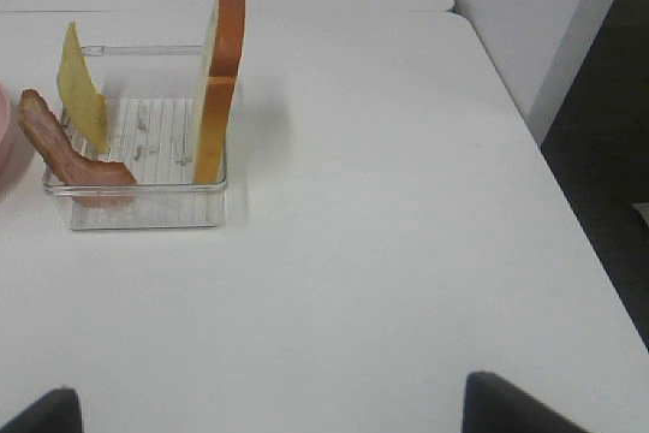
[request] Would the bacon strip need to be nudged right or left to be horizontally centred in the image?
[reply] Right
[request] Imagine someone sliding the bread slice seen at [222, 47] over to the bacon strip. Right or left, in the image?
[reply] Left
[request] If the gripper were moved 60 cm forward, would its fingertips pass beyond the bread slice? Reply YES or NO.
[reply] YES
